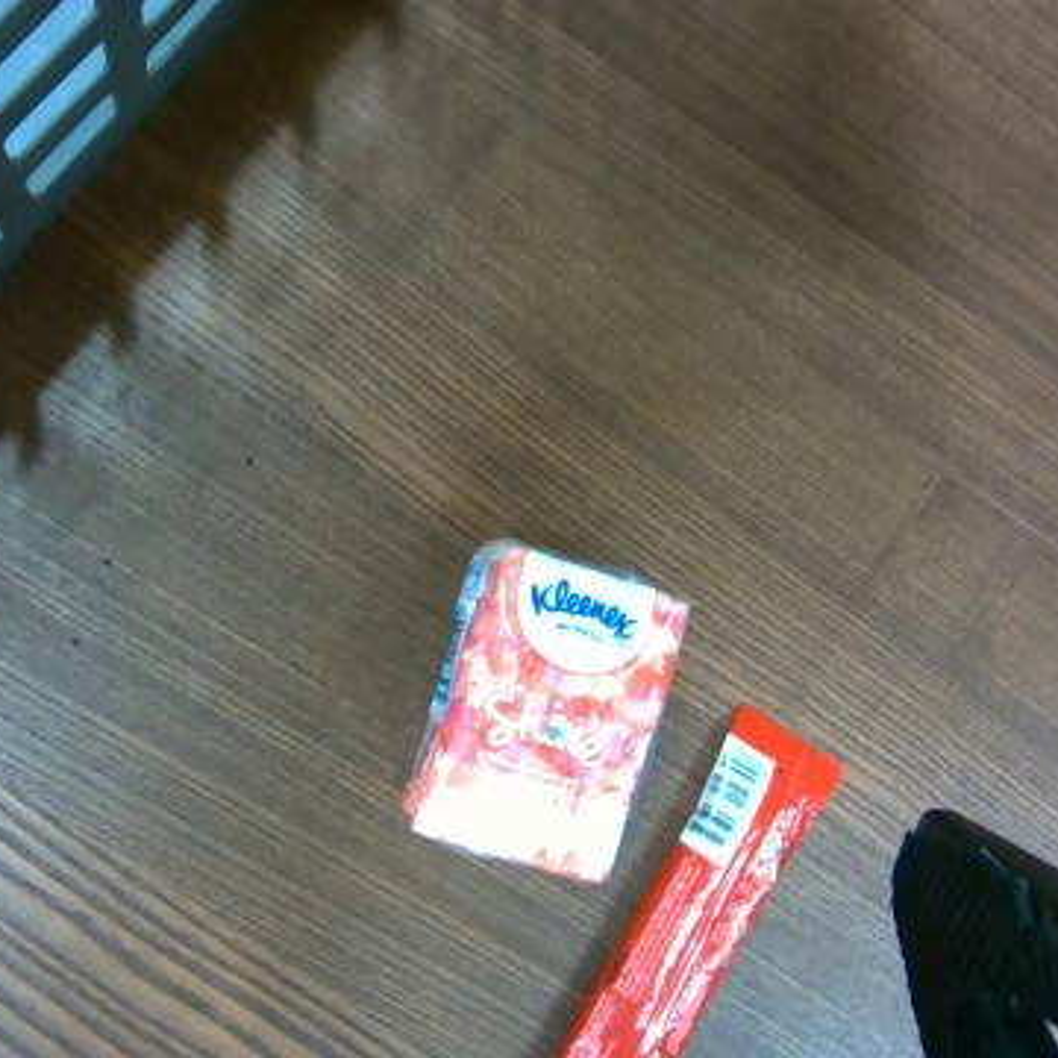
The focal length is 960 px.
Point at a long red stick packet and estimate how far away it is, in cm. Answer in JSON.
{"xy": [774, 777], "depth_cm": 27.0}
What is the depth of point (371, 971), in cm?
25.5
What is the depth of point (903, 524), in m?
0.28
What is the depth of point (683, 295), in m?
0.27
